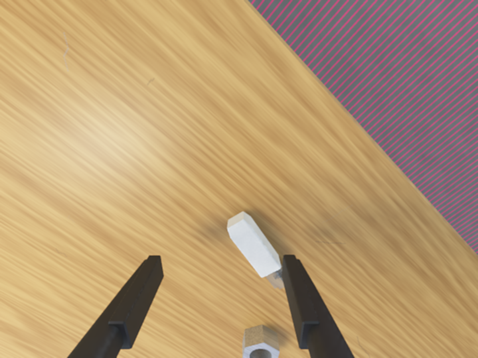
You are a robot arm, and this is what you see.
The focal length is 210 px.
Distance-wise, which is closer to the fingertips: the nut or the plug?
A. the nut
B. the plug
B. the plug
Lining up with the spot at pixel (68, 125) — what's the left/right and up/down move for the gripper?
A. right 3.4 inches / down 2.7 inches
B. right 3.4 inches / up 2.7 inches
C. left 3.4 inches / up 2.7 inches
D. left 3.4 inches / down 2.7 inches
C. left 3.4 inches / up 2.7 inches
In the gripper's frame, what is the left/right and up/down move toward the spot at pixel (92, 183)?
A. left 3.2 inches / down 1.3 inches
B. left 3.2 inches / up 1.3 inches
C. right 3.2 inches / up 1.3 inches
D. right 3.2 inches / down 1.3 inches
B. left 3.2 inches / up 1.3 inches
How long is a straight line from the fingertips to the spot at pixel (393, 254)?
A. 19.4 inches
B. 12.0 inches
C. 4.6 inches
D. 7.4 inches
C. 4.6 inches
